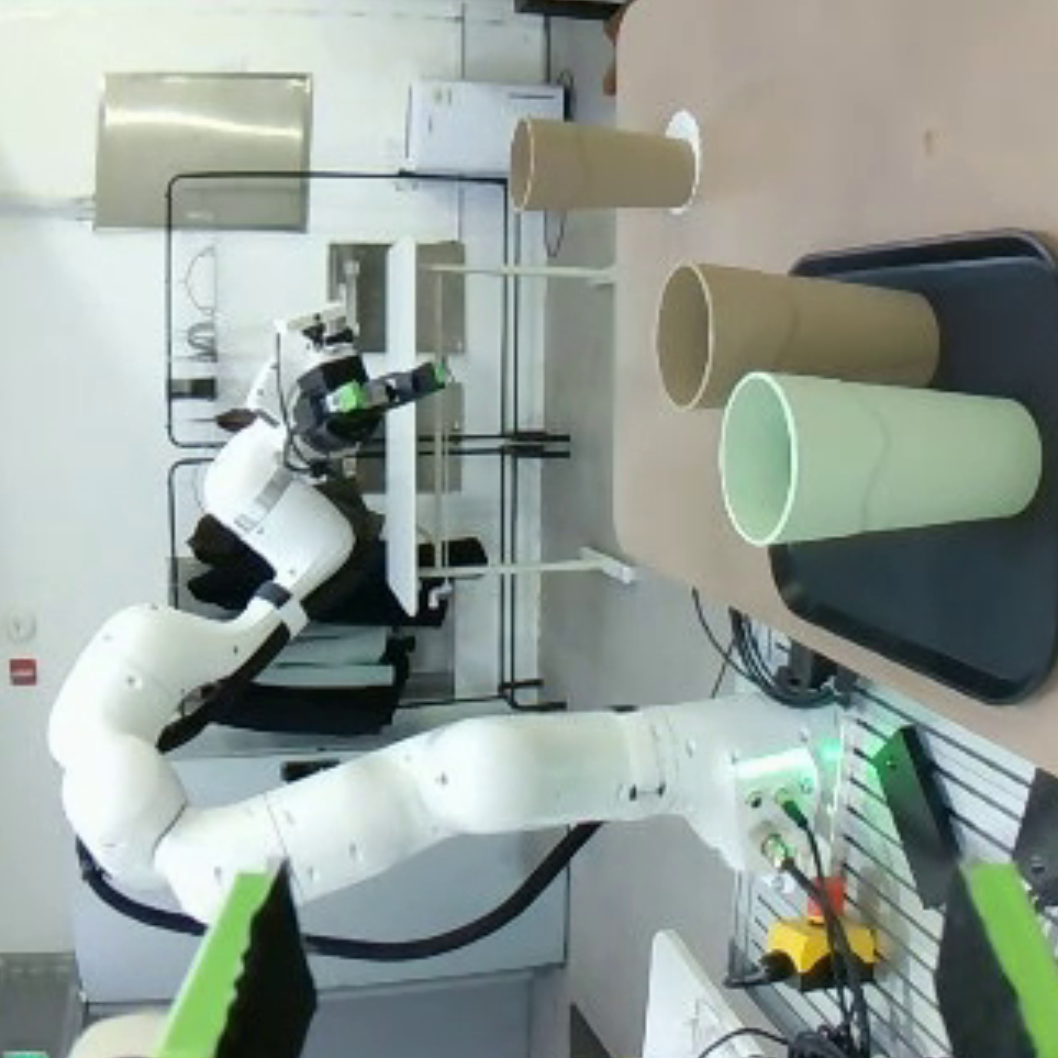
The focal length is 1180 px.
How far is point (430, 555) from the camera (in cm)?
416.9
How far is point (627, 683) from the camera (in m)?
3.685
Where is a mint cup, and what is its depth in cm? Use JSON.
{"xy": [825, 456], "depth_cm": 55.0}
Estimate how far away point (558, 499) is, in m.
4.303
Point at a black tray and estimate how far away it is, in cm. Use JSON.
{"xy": [957, 604], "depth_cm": 68.4}
